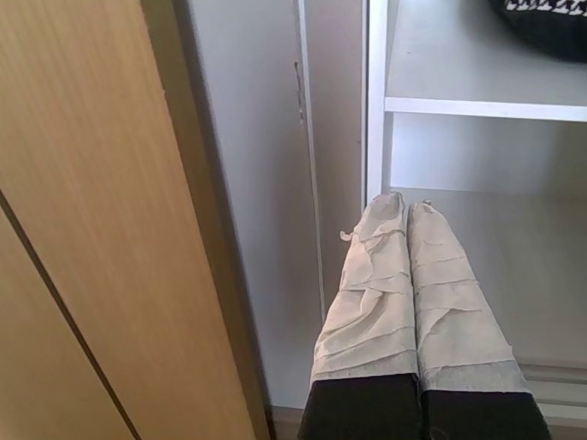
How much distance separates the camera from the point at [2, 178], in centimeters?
Approx. 47.0 centimeters
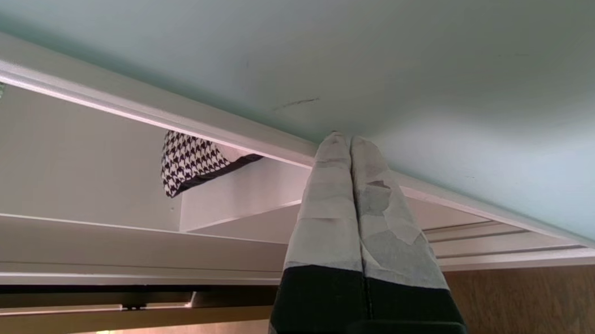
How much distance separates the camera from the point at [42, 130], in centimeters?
Approx. 75.5 centimeters
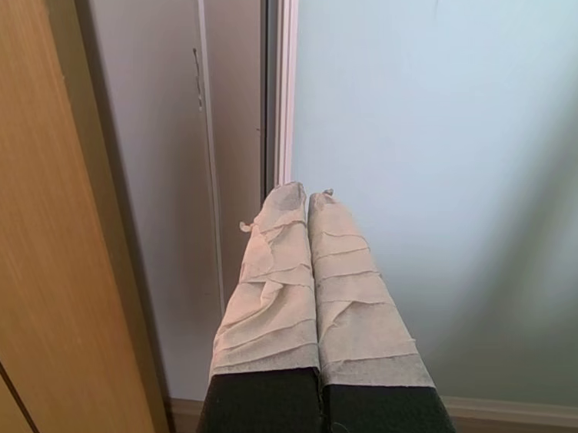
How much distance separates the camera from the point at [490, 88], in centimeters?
Approx. 46.4 centimeters
